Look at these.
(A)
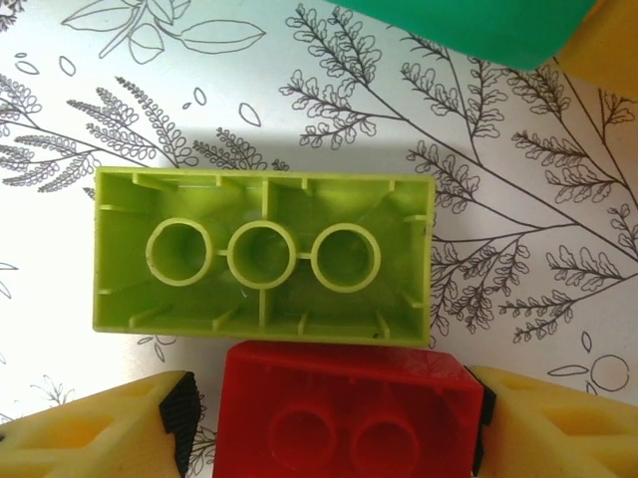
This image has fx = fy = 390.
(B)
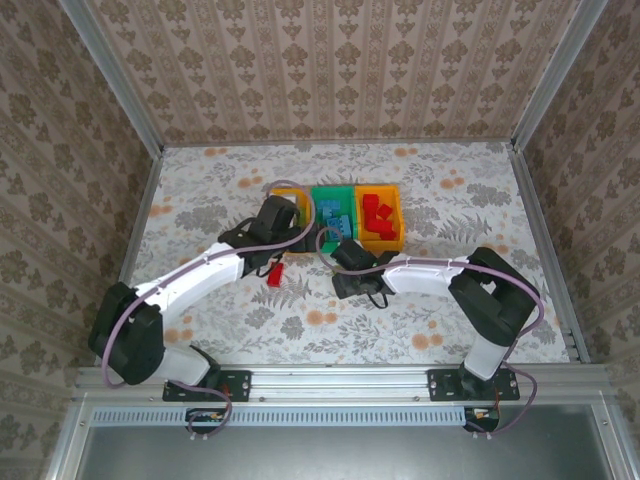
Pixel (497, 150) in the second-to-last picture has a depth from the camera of 9.3 cm.
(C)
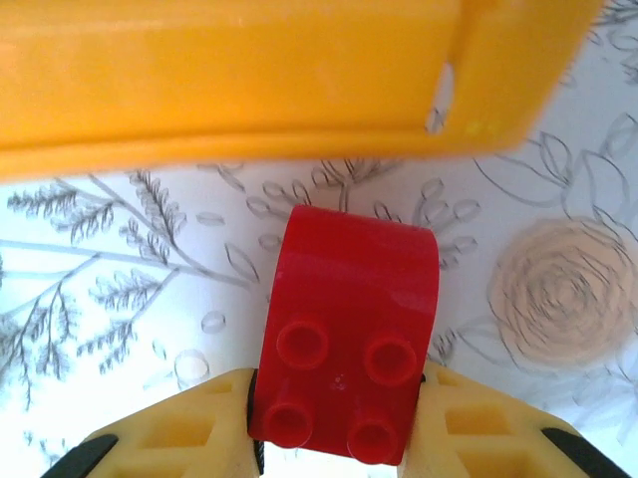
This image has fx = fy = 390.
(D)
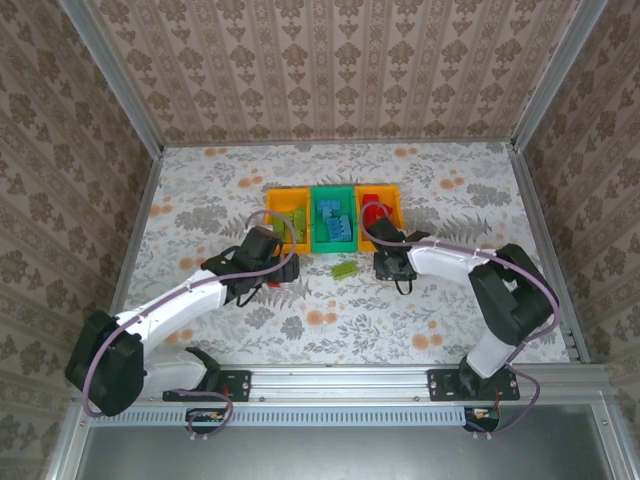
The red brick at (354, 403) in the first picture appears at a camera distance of 7.5 cm.
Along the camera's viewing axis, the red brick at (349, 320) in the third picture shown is 7.2 cm out.
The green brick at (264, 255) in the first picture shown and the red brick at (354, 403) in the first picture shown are 3.7 cm apart.
